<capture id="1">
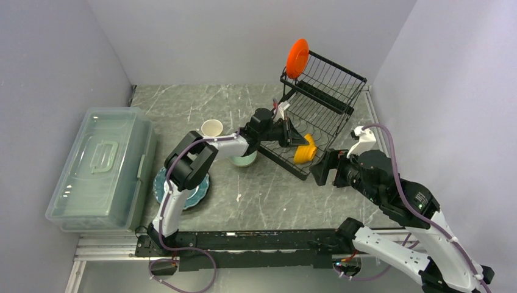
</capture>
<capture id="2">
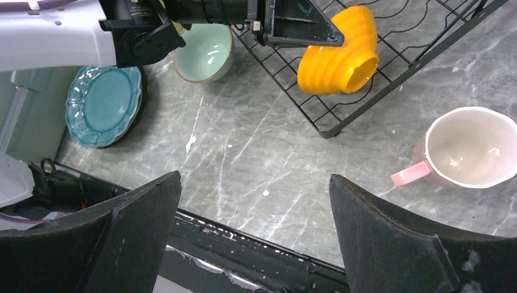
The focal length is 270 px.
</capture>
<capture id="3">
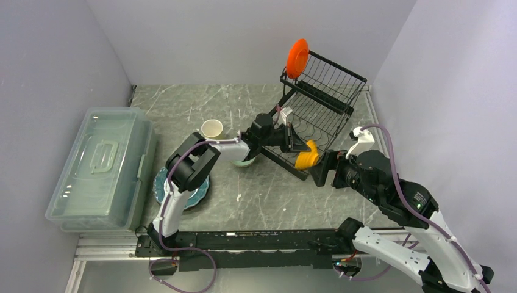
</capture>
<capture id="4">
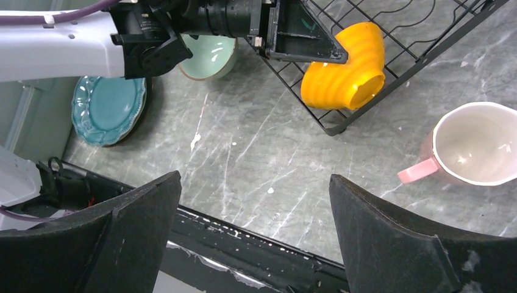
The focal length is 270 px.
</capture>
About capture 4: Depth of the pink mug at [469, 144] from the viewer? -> It's roughly 33.5 centimeters from the lens.
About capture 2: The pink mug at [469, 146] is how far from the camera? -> Roughly 32.5 centimeters from the viewpoint.
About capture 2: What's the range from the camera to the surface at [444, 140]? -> I'd estimate 34.1 centimeters.
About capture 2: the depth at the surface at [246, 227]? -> About 44.0 centimeters.
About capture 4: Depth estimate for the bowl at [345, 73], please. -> About 29.8 centimeters from the camera.
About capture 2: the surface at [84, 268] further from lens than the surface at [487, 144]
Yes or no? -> no
